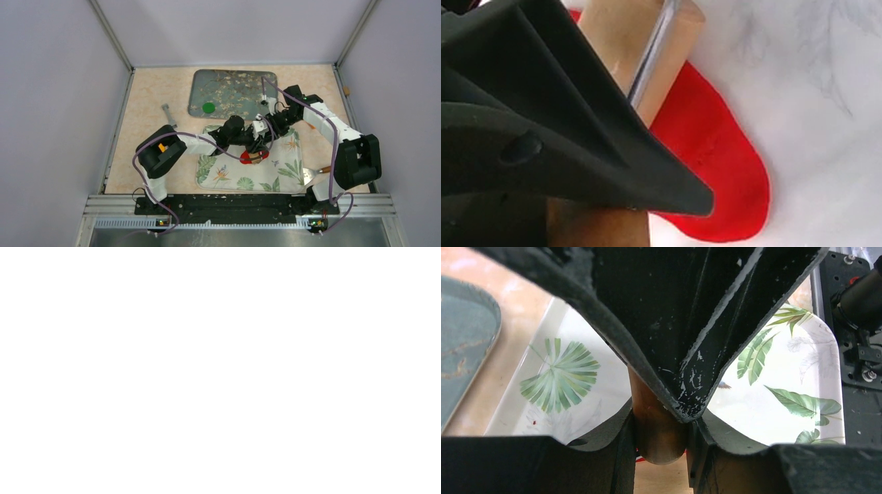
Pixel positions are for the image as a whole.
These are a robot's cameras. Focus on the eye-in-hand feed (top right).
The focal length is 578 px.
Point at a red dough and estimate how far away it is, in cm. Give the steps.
Position in the image: (717, 160)
Edges: (705, 78), (716, 242)
Size in pixels = √((716 − 705)² + (242 − 78)²) = 164 px
Actual size ≈ 6.8 cm
Distance from the camera = focal length × actual size / size in pixels = 578 × 6.8 / 164 = 24.0 cm
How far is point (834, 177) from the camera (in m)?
0.213
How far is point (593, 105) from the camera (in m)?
0.156
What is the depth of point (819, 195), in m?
0.218
